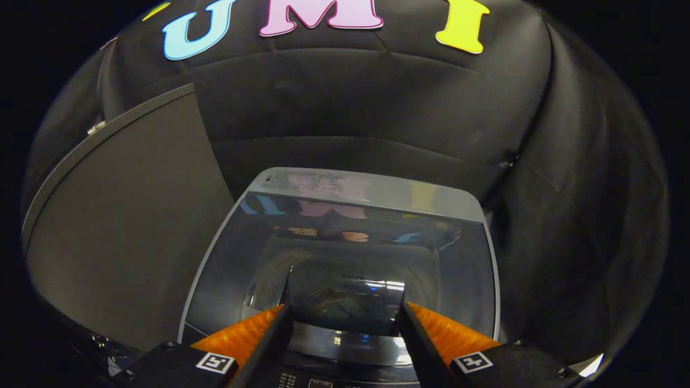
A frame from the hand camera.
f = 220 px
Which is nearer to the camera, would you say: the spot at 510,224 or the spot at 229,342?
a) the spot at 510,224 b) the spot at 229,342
b
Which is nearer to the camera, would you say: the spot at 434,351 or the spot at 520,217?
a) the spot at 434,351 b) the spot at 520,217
a
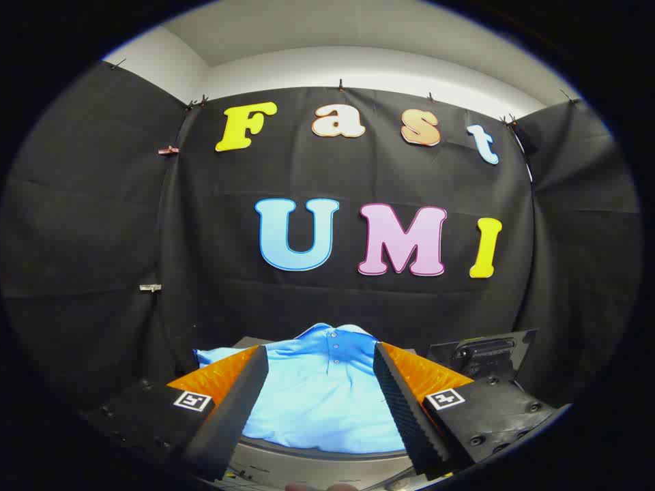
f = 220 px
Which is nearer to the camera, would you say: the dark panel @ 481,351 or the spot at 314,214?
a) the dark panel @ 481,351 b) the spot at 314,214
a
